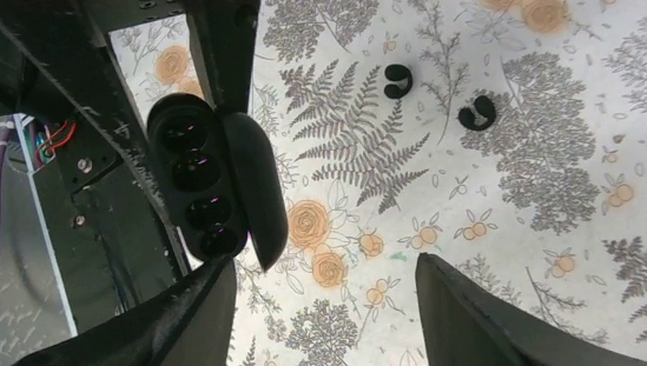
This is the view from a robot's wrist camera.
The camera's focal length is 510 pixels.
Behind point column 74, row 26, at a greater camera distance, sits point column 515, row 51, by 24.4 cm.
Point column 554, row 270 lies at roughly 34.0 cm from the camera.
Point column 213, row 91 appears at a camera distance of 16.8 cm.
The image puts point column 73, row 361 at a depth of 7.1 cm.
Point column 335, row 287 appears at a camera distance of 39.4 cm.
